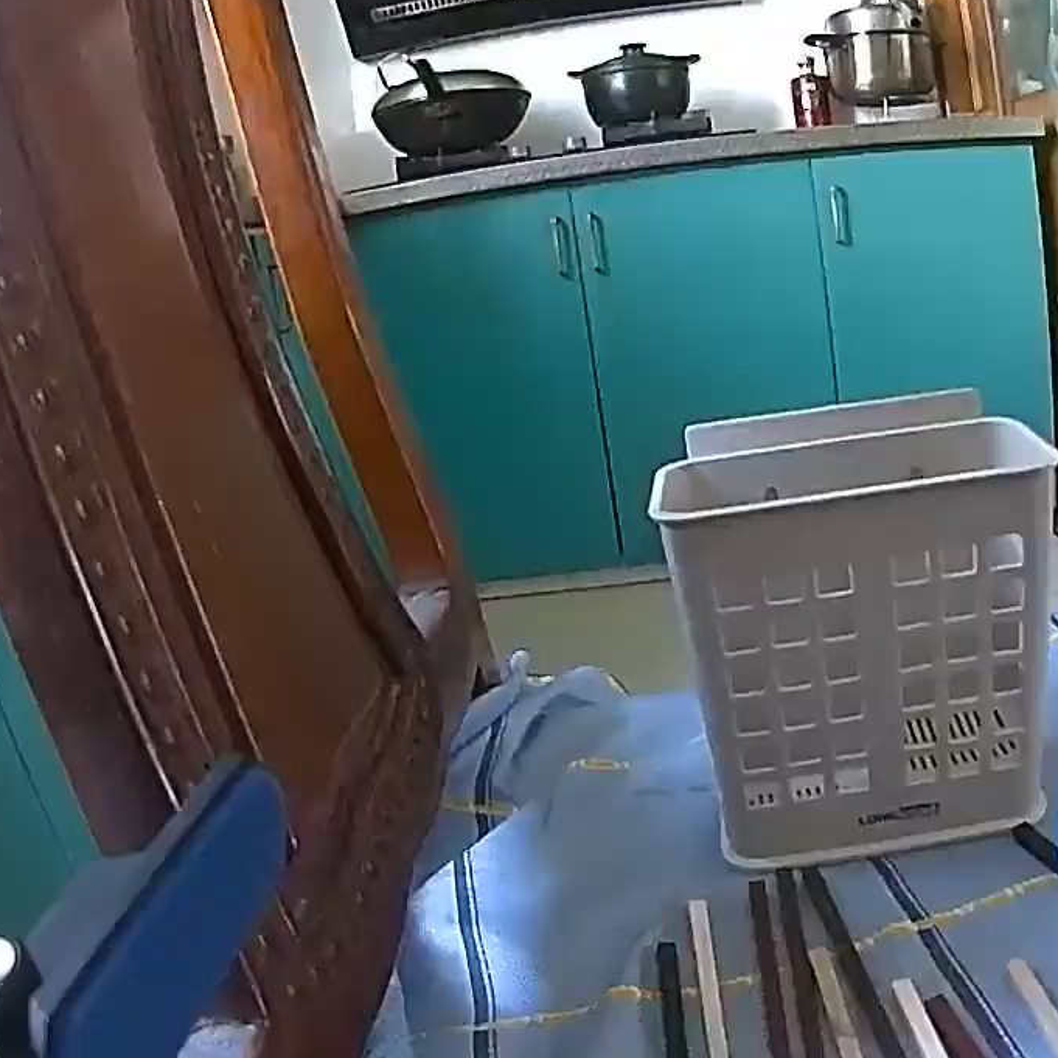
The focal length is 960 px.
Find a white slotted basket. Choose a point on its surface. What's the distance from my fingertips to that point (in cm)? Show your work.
Where the fingertips would meet: at (668, 748), depth: about 13.1 cm
White slotted basket: at (863, 583), depth: about 31.6 cm
Ahead = object depth - fingertip depth = 31.6 - 13.1 = 18.5 cm
Right of the fingertips: about 6.5 cm
Down from the fingertips: about -0.6 cm
Total distance = sqrt(ahead^2 + right^2 + down^2) = sqrt(18.5^2 + 6.5^2 + (-0.6)^2) = 19.6 cm
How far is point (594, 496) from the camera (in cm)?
171.2
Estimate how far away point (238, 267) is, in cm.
29.2
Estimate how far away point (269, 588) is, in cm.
26.7
